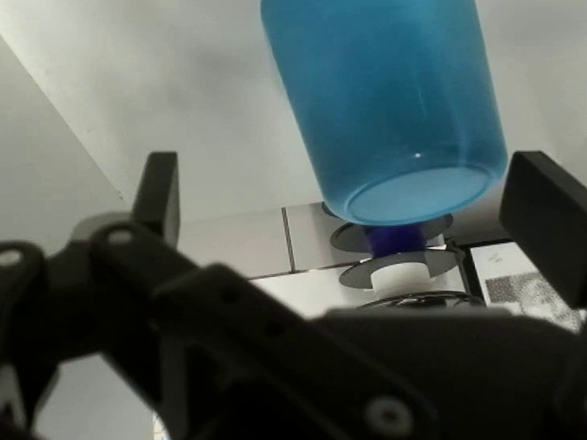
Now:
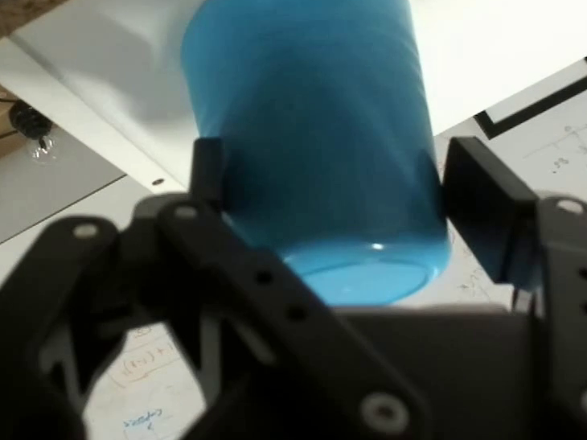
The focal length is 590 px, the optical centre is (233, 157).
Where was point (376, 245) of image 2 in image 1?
moved
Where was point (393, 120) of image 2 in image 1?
moved
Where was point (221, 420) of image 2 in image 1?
on the gripper
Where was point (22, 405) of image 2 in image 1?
on the gripper
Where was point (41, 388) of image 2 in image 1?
on the gripper
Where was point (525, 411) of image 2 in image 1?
on the gripper
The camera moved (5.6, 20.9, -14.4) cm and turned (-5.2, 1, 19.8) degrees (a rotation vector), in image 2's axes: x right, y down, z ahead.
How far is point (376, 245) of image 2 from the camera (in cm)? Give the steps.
Match in image 1: it moved, so can't triangulate
Estimated depth ≈ 13.8 cm
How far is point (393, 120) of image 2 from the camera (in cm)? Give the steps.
Match in image 1: it moved, so can't triangulate
Estimated depth ≈ 15.5 cm
